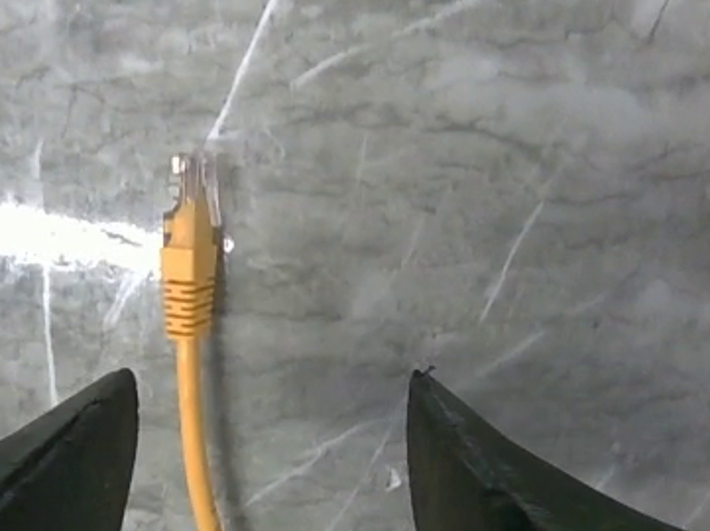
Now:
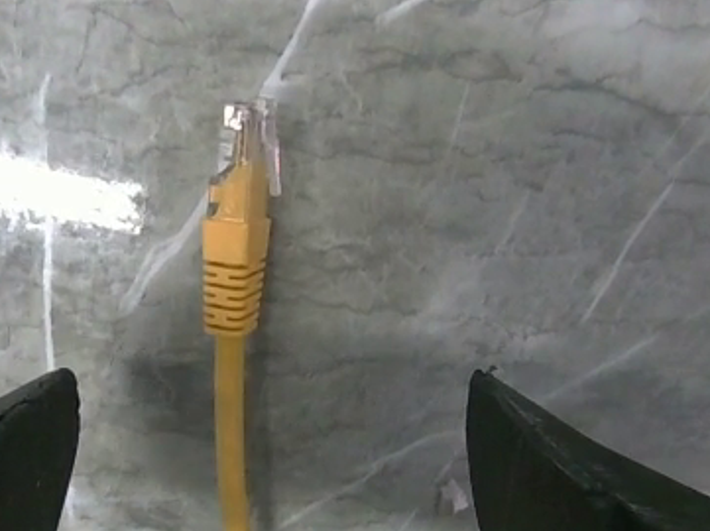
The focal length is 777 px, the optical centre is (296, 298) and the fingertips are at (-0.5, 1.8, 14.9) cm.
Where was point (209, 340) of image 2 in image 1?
[173, 346]
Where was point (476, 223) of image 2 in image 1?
[384, 242]
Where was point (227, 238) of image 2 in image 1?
[178, 261]
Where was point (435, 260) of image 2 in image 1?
[353, 274]
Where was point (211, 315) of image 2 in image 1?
[169, 323]
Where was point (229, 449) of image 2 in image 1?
[193, 440]
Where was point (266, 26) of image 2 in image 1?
[206, 94]
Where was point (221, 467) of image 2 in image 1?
[187, 456]
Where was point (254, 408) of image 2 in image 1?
[215, 403]
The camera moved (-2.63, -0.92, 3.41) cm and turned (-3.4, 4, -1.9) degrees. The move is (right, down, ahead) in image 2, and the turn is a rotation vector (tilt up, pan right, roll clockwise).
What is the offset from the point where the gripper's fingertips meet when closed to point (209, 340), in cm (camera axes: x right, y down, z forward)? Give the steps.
Same point in image 1: (173, 346)
Lens distortion: small
With the camera's turn undone = (173, 346) rotated by (3.4, -4, 1.9) degrees = (116, 295)
Parallax in x = 116 − 209 = -93 px
Pixels from centre = 116 − 296 = -180 px
Depth = (focal length × move right − pixels from centre × move ahead) ÷ parallax = (777 × (-2.63) − (-180) × 3.41) ÷ (-93) = (-2043.51 − (-613.8)) ÷ (-93) = -1429.71 ÷ (-93) = 15.4 cm
Right of the camera = (x − centre x) × depth ÷ focal length = (209 − 296) × 15.4 ÷ 777 = -1.7 cm
Down from the camera = (y − centre y) × depth ÷ focal length = (340 − 298) × 15.4 ÷ 777 = 0.8 cm
Offset = (right, down, depth) − fingertips = (-1.7, 0.8, 15.4) − (-0.5, 1.8, 14.9) = (-1.2, -1.0, 0.5) cm
Between the fingers? maybe
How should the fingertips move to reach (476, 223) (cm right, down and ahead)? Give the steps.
Same point in image 1: (384, 242)
Lens distortion: small
With the camera's turn undone = (384, 242) rotated by (3.4, -4, 1.9) degrees = (332, 198)
Parallax in x = 332 − 476 = -144 px
Pixels from centre = 332 − 296 = 36 px
Depth = (focal length × move right − pixels from centre × move ahead) ÷ parallax = (777 × (-2.63) − 36 × 3.41) ÷ (-144) = (-2043.51 − 122.76) ÷ (-144) = -2166.27 ÷ (-144) = 15.0 cm
Right of the camera = (x − centre x) × depth ÷ focal length = (476 − 296) × 15.0 ÷ 777 = 3.5 cm
Down from the camera = (y − centre y) × depth ÷ focal length = (223 − 298) × 15.0 ÷ 777 = -1.4 cm
Offset = (right, down, depth) − fingertips = (3.5, -1.4, 15.0) − (-0.5, 1.8, 14.9) = (4.0, -3.2, 0.1) cm
Between the fingers? no
